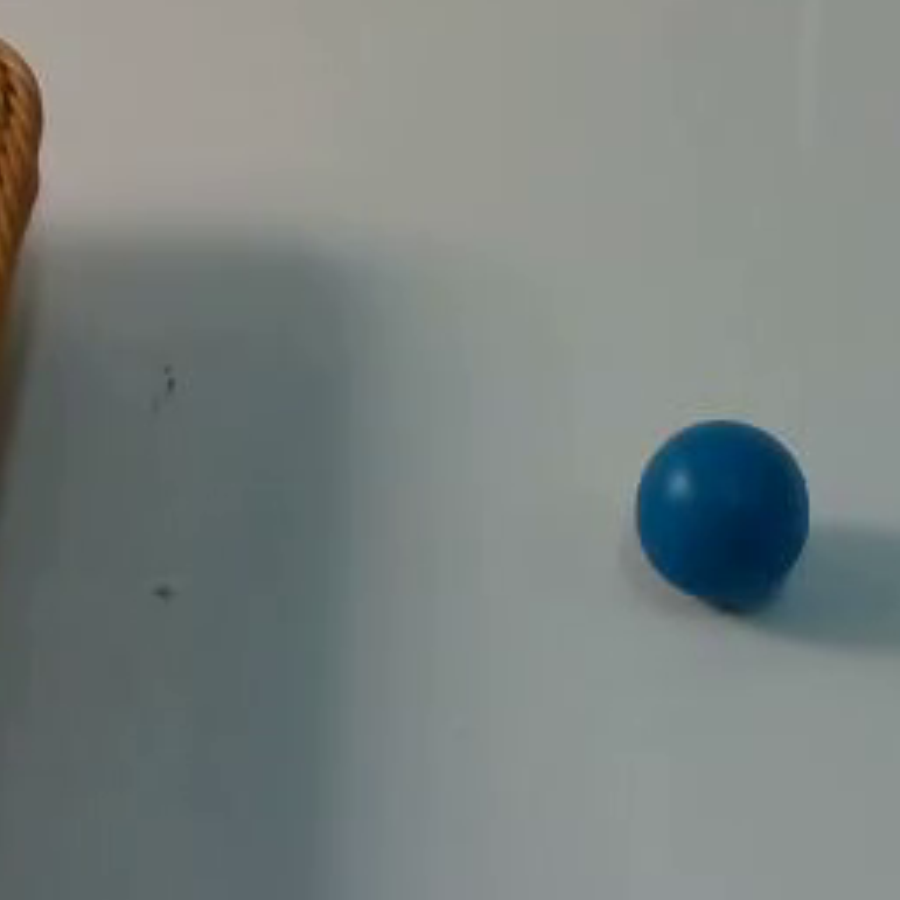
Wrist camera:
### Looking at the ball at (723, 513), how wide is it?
Looks like 4.3 cm.

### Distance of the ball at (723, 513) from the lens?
I'd estimate 50.3 cm.

